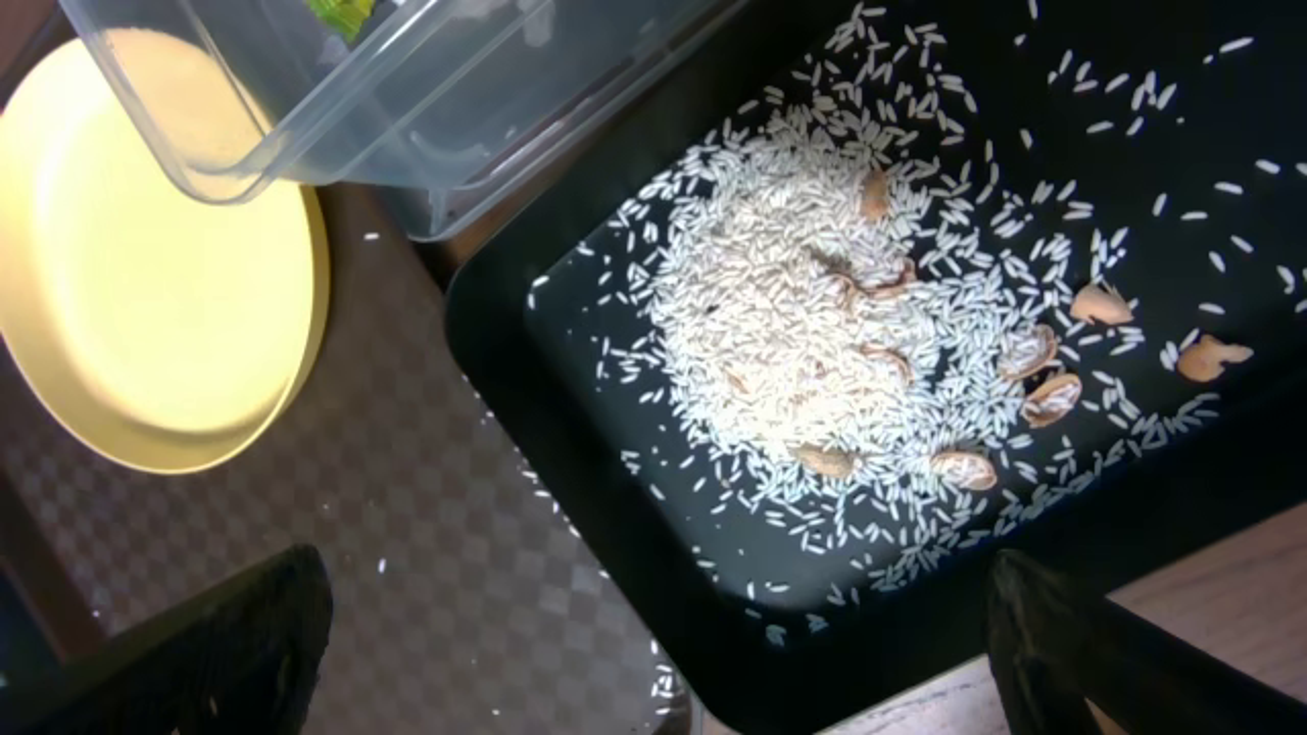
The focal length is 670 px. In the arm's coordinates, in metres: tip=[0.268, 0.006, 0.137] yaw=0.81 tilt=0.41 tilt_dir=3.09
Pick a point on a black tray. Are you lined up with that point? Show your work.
Black tray: at (1214, 482)
Where the gripper would land: (761, 417)
Gap right in the picture ≈ 0.128 m
Gap up in the picture ≈ -0.008 m
Picture right, in the arm's axes = (cos(yaw), sin(yaw)) = (cos(0.81), sin(0.81)) = (0.689, 0.724)
Picture up, in the arm's axes = (-sin(yaw), cos(yaw)) = (-0.724, 0.689)
Move = gap right × picture right + gap up × picture up = 0.128 × (0.689, 0.724) + (-0.008) × (-0.724, 0.689) = (0.094, 0.087) m
Goal = tip + move = (0.268, 0.006) + (0.094, 0.087) = (0.362, 0.093) m
Length of the move = √(0.094² + 0.087²) = 0.128 m
Lined up (within 0.02 m)? 0.128 ≥ 0.02, so no
